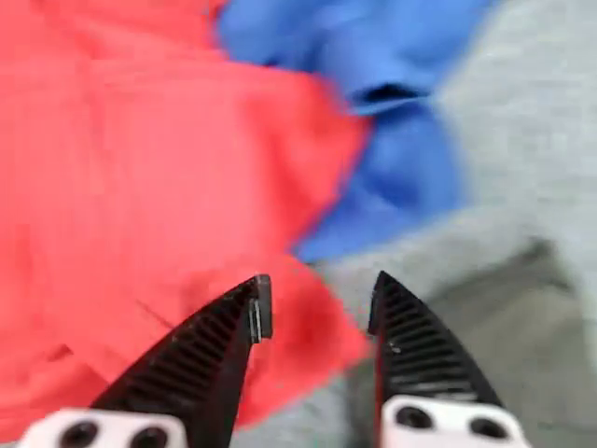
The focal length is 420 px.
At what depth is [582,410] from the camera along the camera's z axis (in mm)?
205

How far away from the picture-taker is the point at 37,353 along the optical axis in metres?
0.164

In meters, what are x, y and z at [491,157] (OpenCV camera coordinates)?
(0.076, -0.023, 0.160)

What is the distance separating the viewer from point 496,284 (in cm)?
17.7

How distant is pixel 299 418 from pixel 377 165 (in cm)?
11.4

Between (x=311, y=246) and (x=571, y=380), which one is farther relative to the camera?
(x=571, y=380)

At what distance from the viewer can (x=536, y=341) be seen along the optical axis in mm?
189

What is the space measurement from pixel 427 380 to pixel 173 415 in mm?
49

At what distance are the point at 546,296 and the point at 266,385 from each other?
0.124 metres

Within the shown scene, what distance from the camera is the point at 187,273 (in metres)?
0.160

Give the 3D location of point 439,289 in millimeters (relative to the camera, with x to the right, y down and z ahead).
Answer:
(62, 29, 175)

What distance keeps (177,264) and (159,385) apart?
3.09 inches

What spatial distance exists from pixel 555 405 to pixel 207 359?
191 mm

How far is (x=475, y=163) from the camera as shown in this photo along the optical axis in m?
0.160

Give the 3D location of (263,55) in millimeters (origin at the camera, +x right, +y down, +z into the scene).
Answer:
(-9, -59, 155)

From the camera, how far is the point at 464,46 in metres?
0.147

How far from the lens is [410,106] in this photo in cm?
15.0

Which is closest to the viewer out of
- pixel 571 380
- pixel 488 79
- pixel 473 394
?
pixel 473 394

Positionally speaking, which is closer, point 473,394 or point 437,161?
point 473,394

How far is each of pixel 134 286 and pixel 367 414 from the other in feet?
0.375

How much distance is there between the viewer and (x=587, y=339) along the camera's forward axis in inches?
7.55

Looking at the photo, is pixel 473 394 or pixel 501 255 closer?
pixel 473 394

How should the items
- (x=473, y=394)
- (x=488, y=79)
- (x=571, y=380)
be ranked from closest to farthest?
1. (x=473, y=394)
2. (x=488, y=79)
3. (x=571, y=380)
